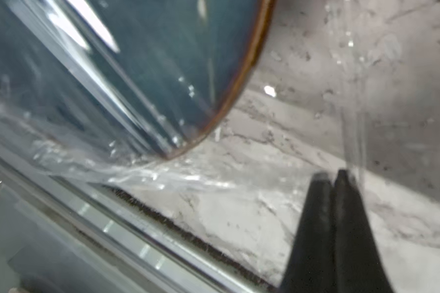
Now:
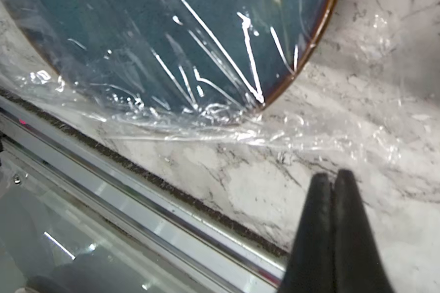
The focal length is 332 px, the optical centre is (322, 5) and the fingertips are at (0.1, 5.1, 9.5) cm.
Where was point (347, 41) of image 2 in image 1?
[318, 49]
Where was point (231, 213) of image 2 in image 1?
[203, 235]
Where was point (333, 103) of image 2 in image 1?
[304, 125]
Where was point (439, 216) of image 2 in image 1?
out of view
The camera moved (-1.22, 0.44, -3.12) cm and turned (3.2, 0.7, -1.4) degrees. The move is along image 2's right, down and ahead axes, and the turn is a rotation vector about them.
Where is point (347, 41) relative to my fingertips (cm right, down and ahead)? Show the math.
Match in image 1: (318, 49)
Lens distortion: small
Without the rotation = (318, 49) rotated by (-3.2, -0.7, 1.4) degrees = (313, 68)
Disparity in x = 313 - 347 = -34 px
Pixels from centre = 313 - 322 = -9 px
Depth = (focal length × move right - pixels from centre × move ahead) / disparity = (332 × (-1.22) - (-9) × (-3.12)) / (-34) = (-405.04 - 28.08) / (-34) = -433.12 / (-34) = 12.7 cm
Right of the camera = (x - centre x) × depth / focal length = (347 - 322) × 12.7 / 332 = 1.0 cm
Down from the camera = (y - centre y) × depth / focal length = (41 - 5) × 12.7 / 332 = 1.4 cm
Offset = (right, down, depth) - fingertips = (1.0, 1.4, 12.7) - (0.1, 5.1, 9.5) = (0.9, -3.7, 3.2) cm
If I closed now, would that point be between the fingertips? no
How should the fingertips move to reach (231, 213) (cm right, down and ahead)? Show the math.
Match in image 1: (203, 235)
Lens distortion: small
Without the rotation = (203, 235) rotated by (-3.2, -0.7, 1.4) degrees = (187, 262)
Disparity in y = 262 - 213 = 49 px
Pixels from centre = 262 - 5 = 257 px
Depth = (focal length × move down - pixels from centre × move ahead) / disparity = (332 × 0.44 - 257 × (-3.12)) / 49 = (146.08 - (-801.84)) / 49 = 947.92 / 49 = 19.3 cm
Right of the camera ≈ -5.3 cm
Down from the camera ≈ 11.3 cm
Offset = (right, down, depth) - fingertips = (-5.3, 11.3, 19.3) - (0.1, 5.1, 9.5) = (-5.4, 6.2, 9.8) cm
If I closed now, would that point be between the fingertips? no
